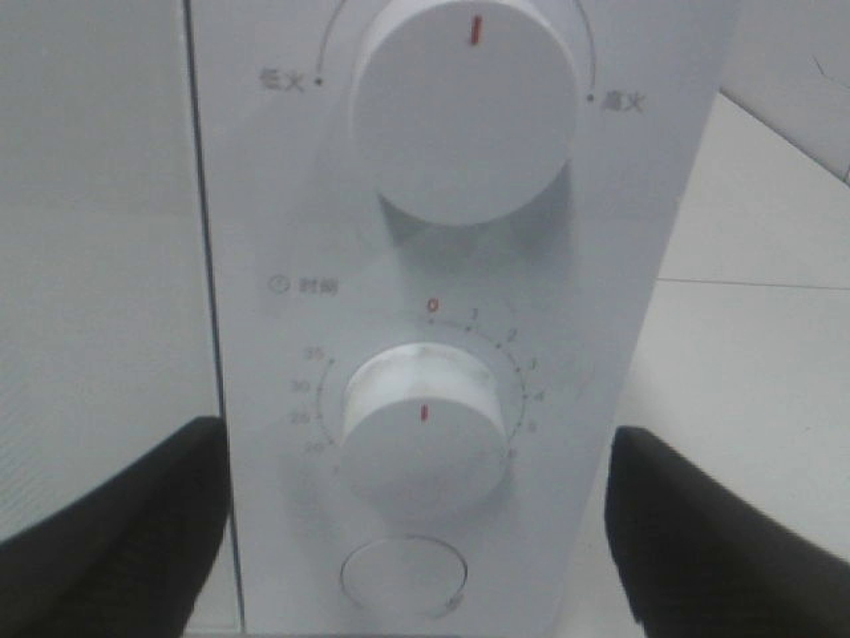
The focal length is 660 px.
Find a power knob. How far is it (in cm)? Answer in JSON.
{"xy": [465, 106], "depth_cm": 9.6}
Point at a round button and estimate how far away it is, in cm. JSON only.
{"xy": [401, 574], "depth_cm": 17.0}
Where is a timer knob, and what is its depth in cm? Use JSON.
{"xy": [423, 445], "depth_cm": 13.2}
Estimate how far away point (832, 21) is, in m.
0.602
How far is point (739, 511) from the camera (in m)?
0.091
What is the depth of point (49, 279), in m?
0.123
